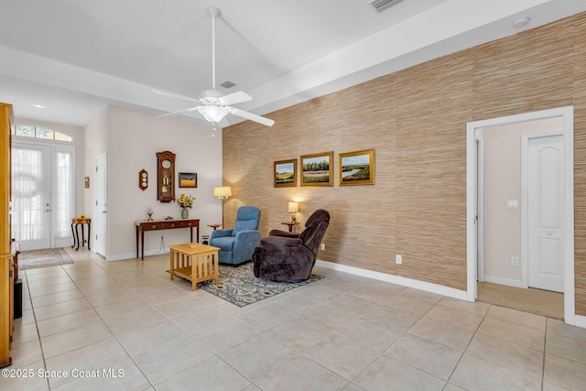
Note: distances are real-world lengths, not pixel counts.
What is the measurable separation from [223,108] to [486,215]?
4.14m

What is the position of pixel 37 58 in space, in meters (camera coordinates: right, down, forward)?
(-3.99, -2.14, 4.27)

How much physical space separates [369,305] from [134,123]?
567 centimetres

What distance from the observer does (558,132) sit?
3.59 meters

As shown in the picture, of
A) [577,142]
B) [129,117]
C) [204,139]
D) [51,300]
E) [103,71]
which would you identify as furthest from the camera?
[204,139]

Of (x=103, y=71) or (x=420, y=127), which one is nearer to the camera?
(x=420, y=127)

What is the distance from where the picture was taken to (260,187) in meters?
6.26

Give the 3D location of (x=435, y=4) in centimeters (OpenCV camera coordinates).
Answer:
(166, -223, 319)

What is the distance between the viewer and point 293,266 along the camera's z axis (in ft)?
13.2

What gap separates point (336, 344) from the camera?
2.38 metres

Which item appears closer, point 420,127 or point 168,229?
point 420,127

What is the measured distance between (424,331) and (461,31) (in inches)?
127

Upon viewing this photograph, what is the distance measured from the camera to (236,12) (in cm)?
328

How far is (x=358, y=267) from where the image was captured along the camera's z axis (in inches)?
177

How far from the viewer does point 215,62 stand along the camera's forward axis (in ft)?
14.7

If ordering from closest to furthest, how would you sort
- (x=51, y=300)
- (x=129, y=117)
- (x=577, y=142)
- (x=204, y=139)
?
1. (x=577, y=142)
2. (x=51, y=300)
3. (x=129, y=117)
4. (x=204, y=139)

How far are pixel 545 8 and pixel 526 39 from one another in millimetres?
383

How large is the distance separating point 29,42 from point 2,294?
372 cm

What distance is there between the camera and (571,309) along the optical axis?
275 cm

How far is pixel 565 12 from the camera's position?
275 cm

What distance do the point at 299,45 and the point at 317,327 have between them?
12.3 ft

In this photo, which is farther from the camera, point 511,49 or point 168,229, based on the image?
point 168,229

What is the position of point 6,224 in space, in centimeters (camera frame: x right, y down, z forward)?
(-224, 23, 214)
